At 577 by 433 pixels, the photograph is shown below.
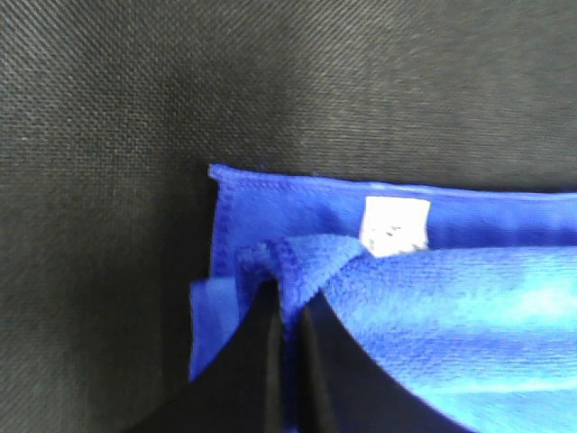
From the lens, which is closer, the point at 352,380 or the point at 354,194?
the point at 352,380

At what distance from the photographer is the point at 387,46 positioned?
0.170 metres

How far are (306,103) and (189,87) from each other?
0.138ft

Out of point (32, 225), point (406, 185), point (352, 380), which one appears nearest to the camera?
point (352, 380)

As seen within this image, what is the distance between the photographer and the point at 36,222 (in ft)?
0.463

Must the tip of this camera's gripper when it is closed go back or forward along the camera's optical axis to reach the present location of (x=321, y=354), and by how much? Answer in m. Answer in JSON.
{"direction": "back", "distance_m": 0.040}

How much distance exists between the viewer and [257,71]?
0.157 meters

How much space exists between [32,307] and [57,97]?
0.067m

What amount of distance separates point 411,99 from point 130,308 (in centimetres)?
12.9

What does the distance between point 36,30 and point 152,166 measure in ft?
0.174

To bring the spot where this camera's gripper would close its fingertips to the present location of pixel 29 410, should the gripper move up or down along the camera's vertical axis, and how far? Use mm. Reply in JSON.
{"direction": "down", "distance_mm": 37}

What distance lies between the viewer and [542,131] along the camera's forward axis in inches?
7.55

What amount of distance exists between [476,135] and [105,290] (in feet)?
0.501

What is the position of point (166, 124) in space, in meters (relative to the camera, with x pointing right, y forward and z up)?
(-0.041, 0.150, 0.024)

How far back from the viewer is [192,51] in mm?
151

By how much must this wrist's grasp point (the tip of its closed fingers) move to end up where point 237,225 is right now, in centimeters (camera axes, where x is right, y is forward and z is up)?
(-1.7, 3.6, 2.2)

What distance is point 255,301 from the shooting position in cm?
10.2

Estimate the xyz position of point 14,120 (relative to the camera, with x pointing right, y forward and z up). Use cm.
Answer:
(-8.3, 13.8, 2.3)

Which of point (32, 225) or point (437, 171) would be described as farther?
point (437, 171)

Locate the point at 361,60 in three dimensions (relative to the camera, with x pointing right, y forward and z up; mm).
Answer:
(28, 168, 51)

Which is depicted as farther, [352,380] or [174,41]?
[174,41]

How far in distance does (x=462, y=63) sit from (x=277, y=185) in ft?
0.299

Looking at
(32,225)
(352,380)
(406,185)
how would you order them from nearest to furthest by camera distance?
1. (352,380)
2. (32,225)
3. (406,185)

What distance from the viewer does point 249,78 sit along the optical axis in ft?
0.514

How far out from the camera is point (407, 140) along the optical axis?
17.5cm

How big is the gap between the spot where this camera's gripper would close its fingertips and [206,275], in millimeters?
46

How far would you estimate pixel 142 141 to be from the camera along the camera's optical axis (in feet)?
0.486
